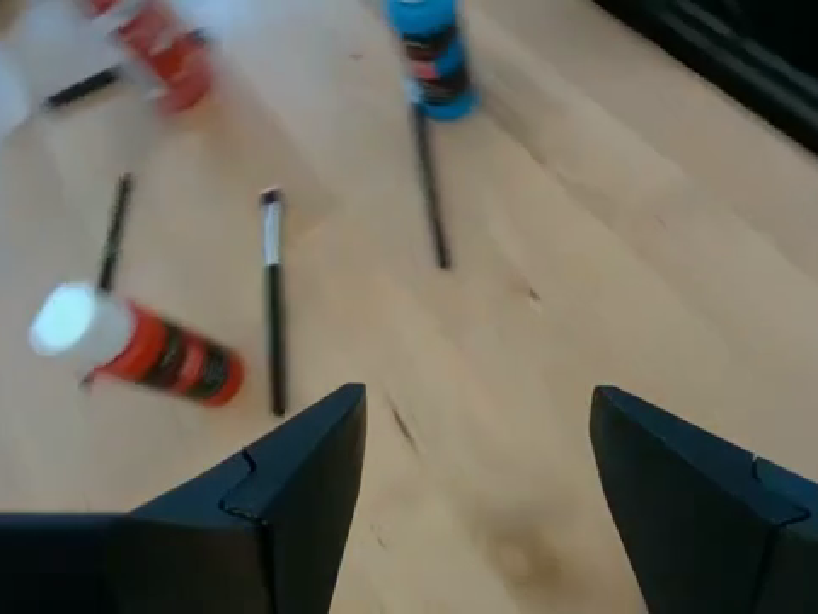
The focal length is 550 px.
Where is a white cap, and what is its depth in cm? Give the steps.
Pixel: (82, 326)
Edge pixels: (65, 360), (102, 293)
Apparent span = √((102 - 65)² + (360 - 293)²) = 77 px
True span ≈ 2.9 cm
Depth = focal length · true span / apparent span = 550 · 2.9 / 77 = 20.7 cm
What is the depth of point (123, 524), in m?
0.036
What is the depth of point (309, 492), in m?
0.071
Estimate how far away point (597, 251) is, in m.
0.270
